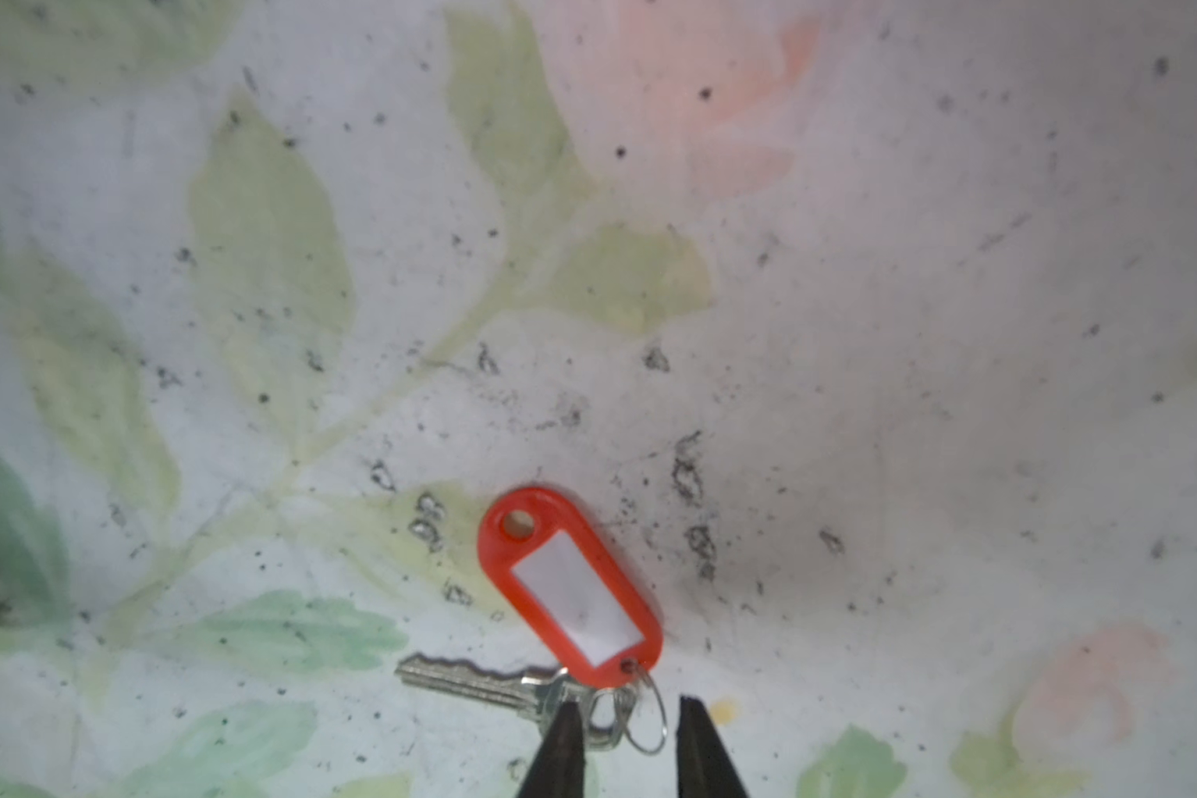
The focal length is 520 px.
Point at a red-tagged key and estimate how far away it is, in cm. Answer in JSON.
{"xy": [548, 563], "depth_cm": 10.5}
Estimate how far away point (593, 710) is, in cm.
12.3
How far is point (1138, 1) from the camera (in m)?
0.074
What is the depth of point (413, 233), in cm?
8.4
